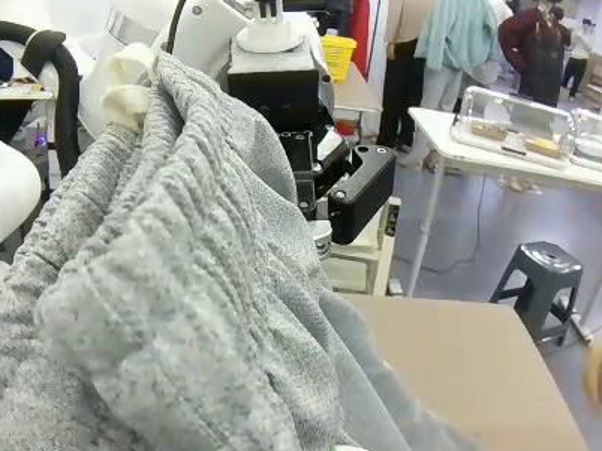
In terms of distance to the camera, which is greater: the pants seen at 175,327 or the spot at pixel 424,351?
=> The spot at pixel 424,351
In terms of distance to the camera, which is greater: the spot at pixel 578,403 or the spot at pixel 132,375?
=> The spot at pixel 578,403
In terms of distance to the camera, which is greater: the spot at pixel 473,186 or the spot at pixel 216,430?
=> The spot at pixel 473,186
In terms of distance to the camera, which is greater: the spot at pixel 435,268 or the spot at pixel 18,438?
=> The spot at pixel 435,268
Find the distance between the spot at pixel 435,268 and the pants seen at 175,327. In inches, please.
=> Around 112.0 in
